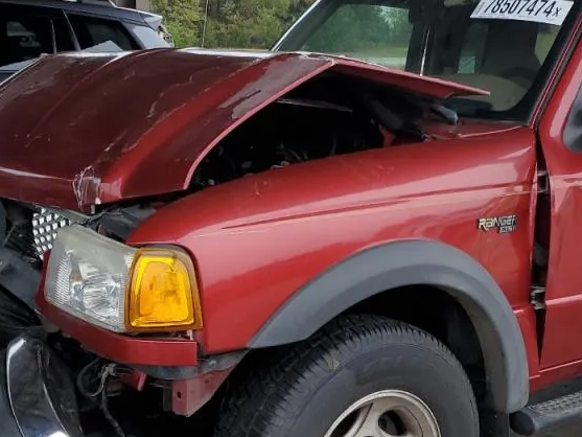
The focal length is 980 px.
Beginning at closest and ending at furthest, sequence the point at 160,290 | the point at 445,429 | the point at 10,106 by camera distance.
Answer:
the point at 160,290
the point at 445,429
the point at 10,106

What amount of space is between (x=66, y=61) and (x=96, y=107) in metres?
0.69

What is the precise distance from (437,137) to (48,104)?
122 centimetres

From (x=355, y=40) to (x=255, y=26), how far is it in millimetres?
29466

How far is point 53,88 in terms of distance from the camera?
337 centimetres

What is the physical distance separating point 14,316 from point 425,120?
4.51ft

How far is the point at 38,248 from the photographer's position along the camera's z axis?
3113 millimetres

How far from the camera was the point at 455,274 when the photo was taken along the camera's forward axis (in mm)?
2806

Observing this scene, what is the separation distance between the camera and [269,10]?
33.7m

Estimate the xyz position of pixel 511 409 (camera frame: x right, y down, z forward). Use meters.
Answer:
(0.70, 0.60, 3.02)

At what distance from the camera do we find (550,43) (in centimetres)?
331

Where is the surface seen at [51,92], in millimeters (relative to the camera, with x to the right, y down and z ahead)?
(-756, -397, 3342)

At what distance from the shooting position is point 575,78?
3183 millimetres

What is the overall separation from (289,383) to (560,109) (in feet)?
4.32

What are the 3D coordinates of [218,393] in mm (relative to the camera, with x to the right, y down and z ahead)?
(-208, 511, 2880)

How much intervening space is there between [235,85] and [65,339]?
864 millimetres

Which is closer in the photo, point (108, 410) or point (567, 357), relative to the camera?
point (108, 410)

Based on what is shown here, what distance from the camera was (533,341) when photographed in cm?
312

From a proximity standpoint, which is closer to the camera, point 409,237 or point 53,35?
point 409,237

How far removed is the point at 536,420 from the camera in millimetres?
3123

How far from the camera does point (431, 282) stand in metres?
2.75

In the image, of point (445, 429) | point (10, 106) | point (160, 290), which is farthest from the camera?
point (10, 106)

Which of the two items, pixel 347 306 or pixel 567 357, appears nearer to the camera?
pixel 347 306
